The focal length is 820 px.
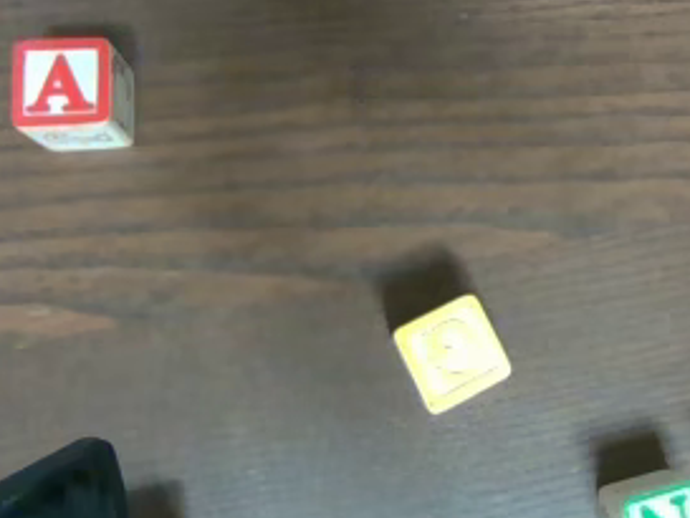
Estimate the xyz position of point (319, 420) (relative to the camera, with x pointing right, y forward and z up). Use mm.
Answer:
(-7, 300, -56)

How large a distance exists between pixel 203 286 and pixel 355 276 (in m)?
0.05

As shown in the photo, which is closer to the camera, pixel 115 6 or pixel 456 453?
pixel 456 453

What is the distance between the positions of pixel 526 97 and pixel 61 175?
0.564 ft

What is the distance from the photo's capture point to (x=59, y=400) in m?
0.30

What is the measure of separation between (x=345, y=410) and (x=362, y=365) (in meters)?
0.02

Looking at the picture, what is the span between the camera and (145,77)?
0.32 m

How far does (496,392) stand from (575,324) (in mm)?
39

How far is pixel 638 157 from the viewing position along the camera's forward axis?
1.011 ft

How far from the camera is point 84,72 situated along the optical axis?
11.29 inches

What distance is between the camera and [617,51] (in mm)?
314

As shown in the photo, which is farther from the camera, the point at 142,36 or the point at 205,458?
the point at 142,36

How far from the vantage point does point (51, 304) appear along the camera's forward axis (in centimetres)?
30.9

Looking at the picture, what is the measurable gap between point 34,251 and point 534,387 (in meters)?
0.18

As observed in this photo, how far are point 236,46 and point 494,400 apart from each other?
163mm

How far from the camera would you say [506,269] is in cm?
30.4

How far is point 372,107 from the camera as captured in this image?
0.31 metres

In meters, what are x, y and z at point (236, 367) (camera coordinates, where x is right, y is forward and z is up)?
(-0.036, 0.304, -0.037)

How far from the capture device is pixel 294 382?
30.2 cm

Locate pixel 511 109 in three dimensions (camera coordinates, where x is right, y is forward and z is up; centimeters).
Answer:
(6.5, 31.2, 5.8)
